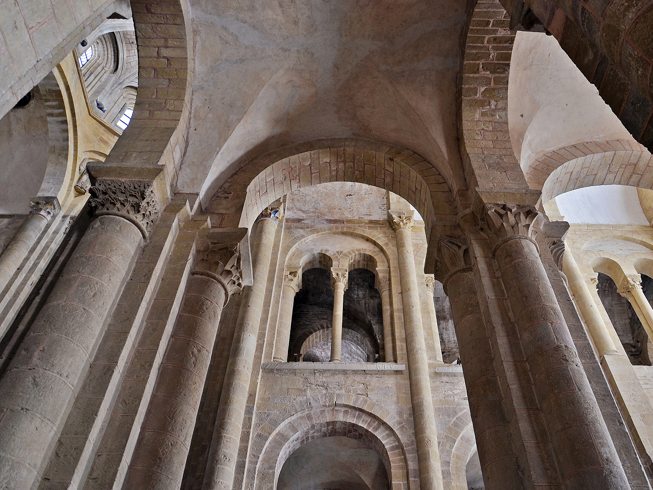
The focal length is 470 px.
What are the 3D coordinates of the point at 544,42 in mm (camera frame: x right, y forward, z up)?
(2765, 5896, 2564)

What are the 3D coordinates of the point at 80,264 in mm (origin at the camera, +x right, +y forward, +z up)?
(-1833, 3572, -143)

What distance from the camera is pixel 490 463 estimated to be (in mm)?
3537

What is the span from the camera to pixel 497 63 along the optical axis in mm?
5628

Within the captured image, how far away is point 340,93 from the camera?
6.33 metres

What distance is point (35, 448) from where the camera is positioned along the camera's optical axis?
269 centimetres

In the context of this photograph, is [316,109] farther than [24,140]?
No

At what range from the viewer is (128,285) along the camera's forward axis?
3.88m

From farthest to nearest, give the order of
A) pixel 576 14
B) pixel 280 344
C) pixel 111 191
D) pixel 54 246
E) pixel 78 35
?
1. pixel 280 344
2. pixel 54 246
3. pixel 111 191
4. pixel 78 35
5. pixel 576 14

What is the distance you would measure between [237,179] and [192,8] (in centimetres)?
206

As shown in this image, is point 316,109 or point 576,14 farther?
point 316,109

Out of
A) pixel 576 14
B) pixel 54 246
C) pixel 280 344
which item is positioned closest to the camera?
pixel 576 14

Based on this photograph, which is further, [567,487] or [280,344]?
[280,344]

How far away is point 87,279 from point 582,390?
361cm

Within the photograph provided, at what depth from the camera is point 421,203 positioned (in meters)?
6.14

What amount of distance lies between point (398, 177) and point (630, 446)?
4.12 metres

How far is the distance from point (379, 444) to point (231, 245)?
5655 millimetres

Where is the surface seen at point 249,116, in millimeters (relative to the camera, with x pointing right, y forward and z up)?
(-953, 5867, 1584)

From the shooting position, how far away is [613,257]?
38.7ft

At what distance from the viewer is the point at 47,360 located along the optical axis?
299 cm

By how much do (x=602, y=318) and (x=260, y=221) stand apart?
815cm

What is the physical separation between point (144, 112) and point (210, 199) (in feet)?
3.76

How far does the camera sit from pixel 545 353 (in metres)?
3.52
